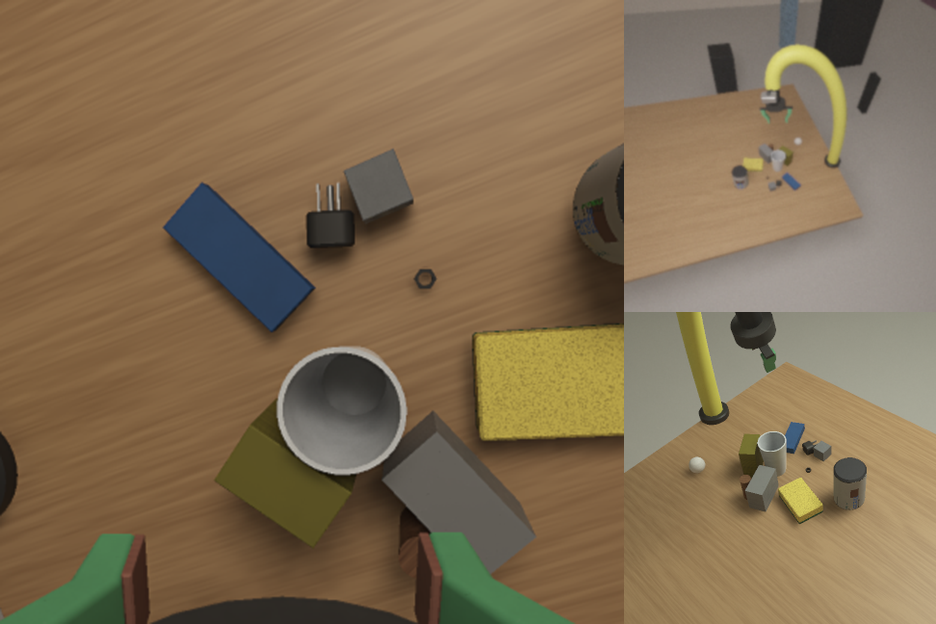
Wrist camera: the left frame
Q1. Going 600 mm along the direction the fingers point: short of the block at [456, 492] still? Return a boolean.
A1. false

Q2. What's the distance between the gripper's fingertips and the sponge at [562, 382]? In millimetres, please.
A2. 337 mm

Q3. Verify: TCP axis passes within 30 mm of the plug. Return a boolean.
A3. false

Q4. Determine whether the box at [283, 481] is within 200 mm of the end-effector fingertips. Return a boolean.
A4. false

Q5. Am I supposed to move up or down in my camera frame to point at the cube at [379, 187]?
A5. up

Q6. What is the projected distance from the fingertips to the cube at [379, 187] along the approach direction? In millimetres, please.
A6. 321 mm

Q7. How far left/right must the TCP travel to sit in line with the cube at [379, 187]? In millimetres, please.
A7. 61 mm right

